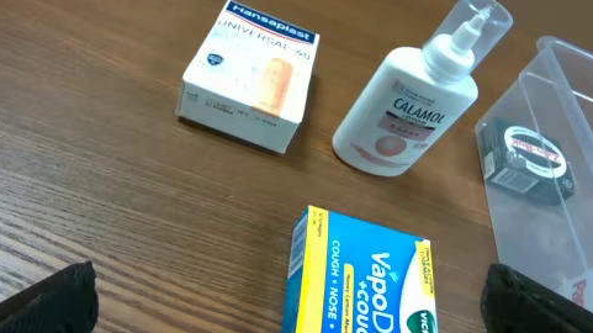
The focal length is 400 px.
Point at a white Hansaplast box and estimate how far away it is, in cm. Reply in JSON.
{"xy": [243, 96], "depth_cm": 25.5}
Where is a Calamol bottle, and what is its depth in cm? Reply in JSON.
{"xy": [418, 94], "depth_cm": 23.9}
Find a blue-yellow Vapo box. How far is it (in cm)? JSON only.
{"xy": [360, 297], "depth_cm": 20.4}
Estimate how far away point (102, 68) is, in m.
0.282
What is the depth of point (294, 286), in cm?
21.3
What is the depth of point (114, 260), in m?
0.205
